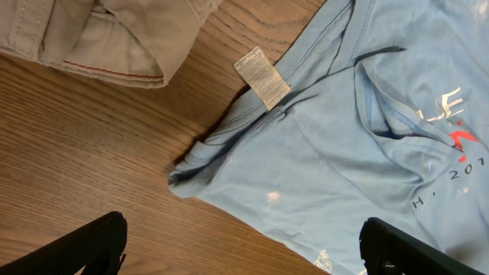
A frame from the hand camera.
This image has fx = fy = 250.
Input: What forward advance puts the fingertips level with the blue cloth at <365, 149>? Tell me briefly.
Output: That'd be 15.2 centimeters.
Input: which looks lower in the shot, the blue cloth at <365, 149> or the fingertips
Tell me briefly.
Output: The fingertips are lower in the shot.
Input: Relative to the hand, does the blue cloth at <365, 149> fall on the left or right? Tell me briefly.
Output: Right, I think.
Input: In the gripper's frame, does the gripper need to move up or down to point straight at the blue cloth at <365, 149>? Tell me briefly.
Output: Shift down.
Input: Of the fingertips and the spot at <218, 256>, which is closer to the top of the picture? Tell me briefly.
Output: The fingertips are closer to the top edge than the spot at <218, 256>.
